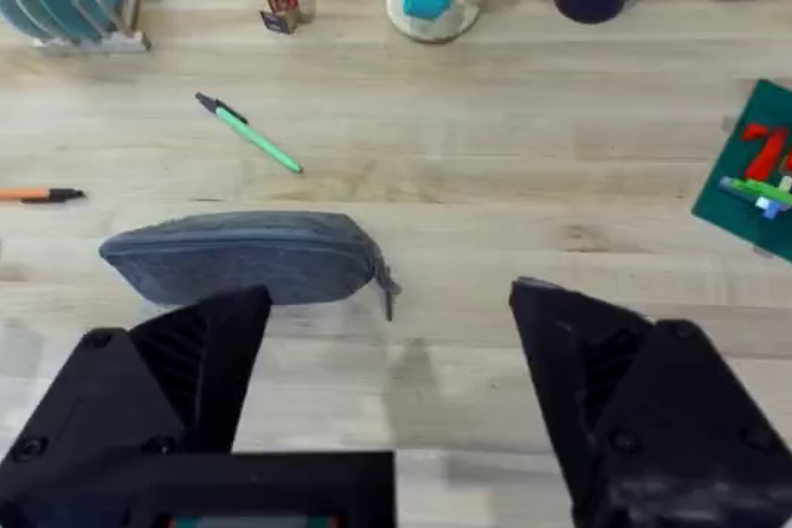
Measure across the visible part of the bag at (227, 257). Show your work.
Real size ≈ 24.2 cm
Endpoints: (100, 249), (387, 268)
Size in pixels = √((387 - 100)² + (268 - 249)²) = 288 px
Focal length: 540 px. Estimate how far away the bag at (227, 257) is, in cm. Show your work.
Distance from the camera = focal length · real size / size in pixels = 540 · 24.2 / 288 = 45.4 cm
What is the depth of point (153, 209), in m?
0.544
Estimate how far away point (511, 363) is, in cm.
47.5
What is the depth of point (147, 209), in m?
0.544
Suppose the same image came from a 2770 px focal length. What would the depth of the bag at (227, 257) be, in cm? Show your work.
Distance from the camera = focal length · real size / size in pixels = 2770 · 24.2 / 288 = 232.8 cm
